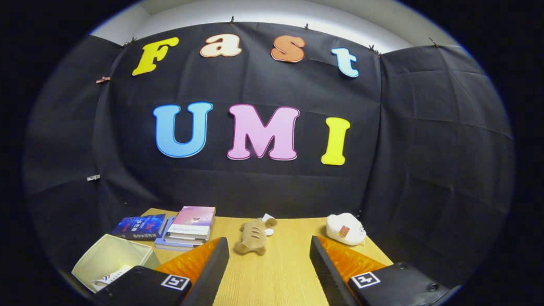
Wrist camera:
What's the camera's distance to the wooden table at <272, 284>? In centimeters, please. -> 35.4
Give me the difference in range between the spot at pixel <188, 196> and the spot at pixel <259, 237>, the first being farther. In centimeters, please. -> 30.8
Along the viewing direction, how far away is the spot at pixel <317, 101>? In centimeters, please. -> 88.7
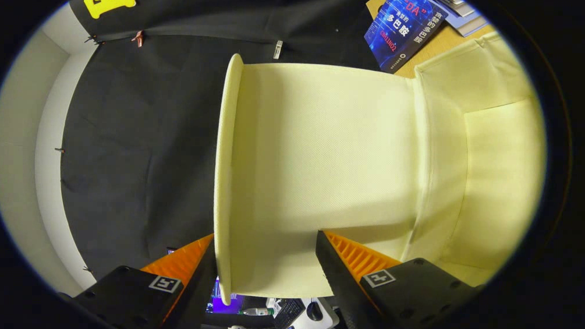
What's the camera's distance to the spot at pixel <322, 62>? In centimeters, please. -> 76.2
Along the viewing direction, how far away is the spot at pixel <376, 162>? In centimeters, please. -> 15.3
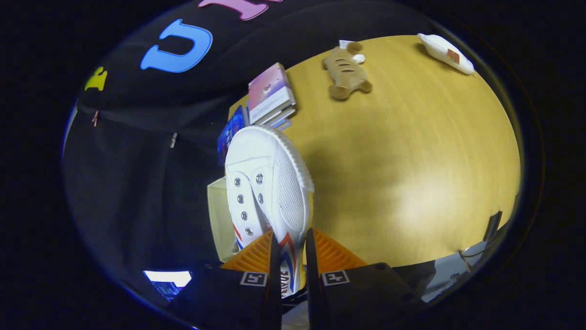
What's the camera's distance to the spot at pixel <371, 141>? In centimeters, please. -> 33.6
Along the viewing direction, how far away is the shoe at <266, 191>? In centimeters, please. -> 12.4
